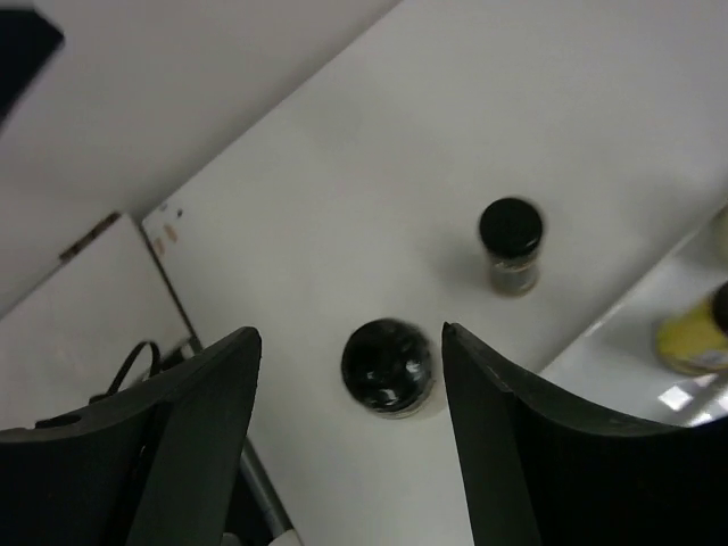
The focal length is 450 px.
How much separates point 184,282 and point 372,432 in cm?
25.7

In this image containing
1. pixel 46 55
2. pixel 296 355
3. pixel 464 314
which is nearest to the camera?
pixel 46 55

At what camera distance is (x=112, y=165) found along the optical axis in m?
0.48

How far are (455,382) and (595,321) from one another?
252mm

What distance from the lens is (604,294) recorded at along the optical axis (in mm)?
344

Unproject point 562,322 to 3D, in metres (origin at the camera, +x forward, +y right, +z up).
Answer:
(0.346, 0.152, -0.036)

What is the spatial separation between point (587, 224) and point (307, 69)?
353mm

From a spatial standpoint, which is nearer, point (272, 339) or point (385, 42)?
point (272, 339)

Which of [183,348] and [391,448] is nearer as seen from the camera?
[391,448]

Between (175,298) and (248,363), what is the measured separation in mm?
387

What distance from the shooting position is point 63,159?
44.4 cm

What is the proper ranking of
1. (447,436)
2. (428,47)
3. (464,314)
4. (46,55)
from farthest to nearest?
(428,47)
(464,314)
(447,436)
(46,55)

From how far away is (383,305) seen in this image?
1.306ft

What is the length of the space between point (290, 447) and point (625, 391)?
266 millimetres

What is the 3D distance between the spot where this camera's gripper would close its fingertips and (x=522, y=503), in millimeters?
83

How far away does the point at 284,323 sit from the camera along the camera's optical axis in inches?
16.68

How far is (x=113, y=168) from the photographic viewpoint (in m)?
0.48

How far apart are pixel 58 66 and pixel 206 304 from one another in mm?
245

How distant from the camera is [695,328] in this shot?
247 millimetres

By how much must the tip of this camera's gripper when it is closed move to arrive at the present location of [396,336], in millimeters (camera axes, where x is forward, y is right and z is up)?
(118, 23, -16)

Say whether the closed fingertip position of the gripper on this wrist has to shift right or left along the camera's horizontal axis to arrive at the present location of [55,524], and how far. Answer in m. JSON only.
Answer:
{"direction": "left", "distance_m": 0.035}

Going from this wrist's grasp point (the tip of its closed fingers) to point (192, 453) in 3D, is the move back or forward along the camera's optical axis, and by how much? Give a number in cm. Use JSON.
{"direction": "back", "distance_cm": 5.7}

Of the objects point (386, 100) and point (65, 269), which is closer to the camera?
point (386, 100)

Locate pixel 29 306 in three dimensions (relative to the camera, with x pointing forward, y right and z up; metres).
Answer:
(0.530, -0.402, -0.036)

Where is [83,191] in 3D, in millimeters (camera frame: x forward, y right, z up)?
(483, -306, 92)

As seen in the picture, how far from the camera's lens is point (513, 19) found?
45.1 cm

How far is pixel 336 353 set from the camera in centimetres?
39.8
